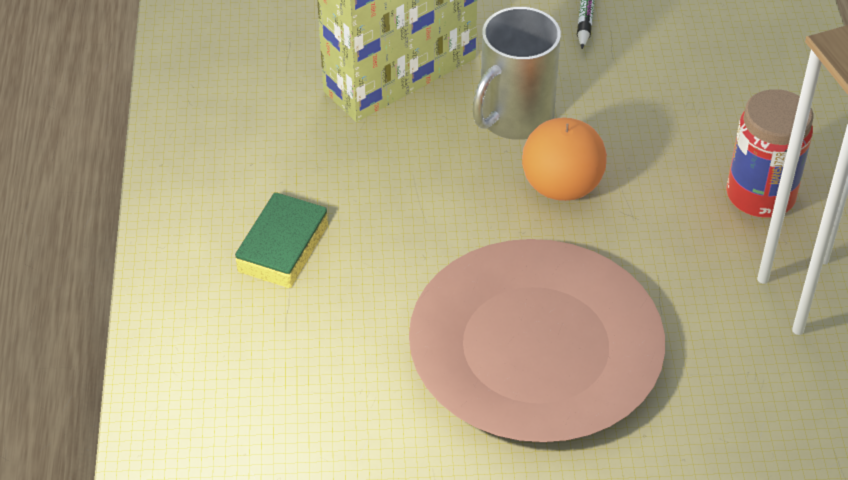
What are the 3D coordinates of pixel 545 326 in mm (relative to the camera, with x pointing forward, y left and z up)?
(1540, -115, -82)

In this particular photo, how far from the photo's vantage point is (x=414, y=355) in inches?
59.14

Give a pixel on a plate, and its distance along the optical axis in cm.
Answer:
(537, 340), 152.9 cm

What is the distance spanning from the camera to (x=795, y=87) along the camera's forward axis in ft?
5.773

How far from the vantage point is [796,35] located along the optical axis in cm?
181.5

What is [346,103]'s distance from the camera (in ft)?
5.653

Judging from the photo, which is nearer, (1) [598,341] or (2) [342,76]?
(1) [598,341]

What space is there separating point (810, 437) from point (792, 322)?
13.1 cm

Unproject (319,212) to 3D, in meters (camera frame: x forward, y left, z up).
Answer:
(1.605, 0.103, 0.027)

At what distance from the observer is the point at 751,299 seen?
156.6cm

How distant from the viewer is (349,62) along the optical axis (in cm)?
166.9

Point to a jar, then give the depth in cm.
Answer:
(765, 152), 156.2 cm

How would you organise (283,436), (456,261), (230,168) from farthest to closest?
(230,168)
(456,261)
(283,436)

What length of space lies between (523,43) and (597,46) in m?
0.129

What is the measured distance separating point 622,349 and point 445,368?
0.166 metres

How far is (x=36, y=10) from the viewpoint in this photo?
9.786 ft

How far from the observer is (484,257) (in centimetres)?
158.3

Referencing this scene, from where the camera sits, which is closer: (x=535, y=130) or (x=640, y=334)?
(x=640, y=334)

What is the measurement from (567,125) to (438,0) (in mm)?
204
